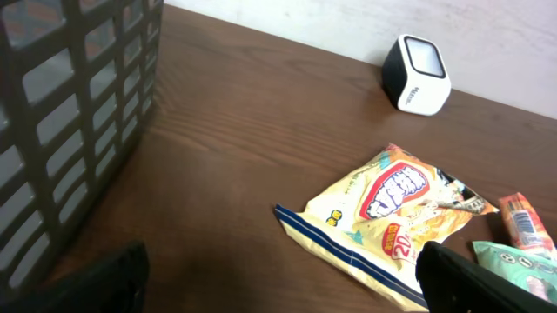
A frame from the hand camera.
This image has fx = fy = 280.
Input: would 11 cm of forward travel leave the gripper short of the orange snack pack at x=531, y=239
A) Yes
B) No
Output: A) Yes
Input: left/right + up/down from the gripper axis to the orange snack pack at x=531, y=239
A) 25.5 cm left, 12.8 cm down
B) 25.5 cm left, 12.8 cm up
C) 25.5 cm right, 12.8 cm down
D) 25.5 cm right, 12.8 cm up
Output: C) 25.5 cm right, 12.8 cm down
